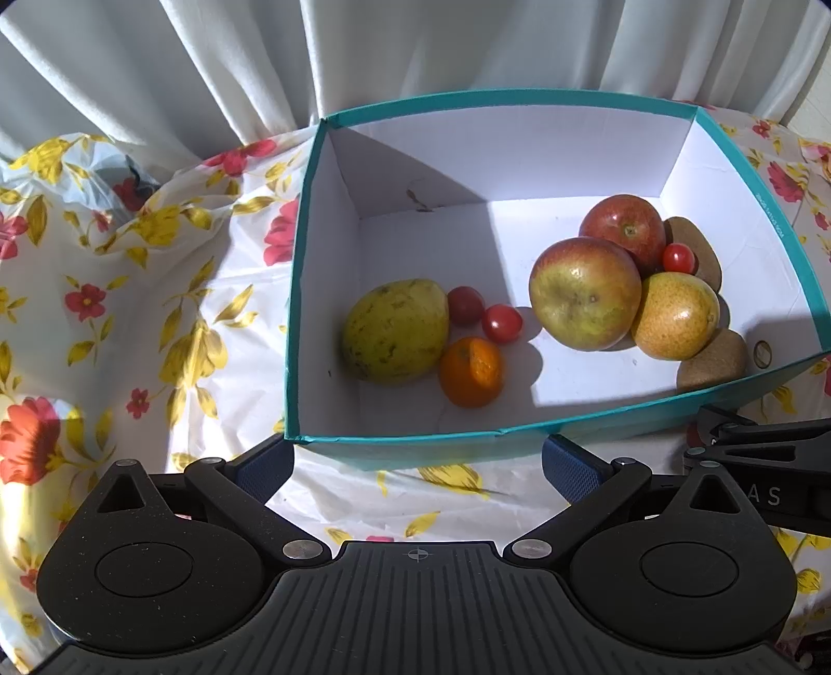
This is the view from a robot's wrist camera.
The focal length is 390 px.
(1) From the camera's view, a person staring at the brown kiwi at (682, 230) hears 'look at the orange fruit at (471, 362)'. Which way do they turn, right or left?
[A] right
[B] left
Solution: [B] left
(2) Reading the photo as a north-up map, which of the brown kiwi or the orange fruit at (471, 362) would you reach first when walking in from its northern edge?
[A] the orange fruit
[B] the brown kiwi
Solution: [B] the brown kiwi
(3) To swap the orange fruit at (471, 362) and the brown kiwi, which way should someone at the camera slide the orange fruit at (471, 362), left or right?
[A] right
[B] left
Solution: [A] right
(4) Would a person facing the camera need to reach to their right to get the red apple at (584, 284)?
[A] yes
[B] no
Solution: [B] no
(5) Laying a cloth over one half of the frame, left or right, which half leaves the red apple covered?
[A] left
[B] right
Solution: [B] right
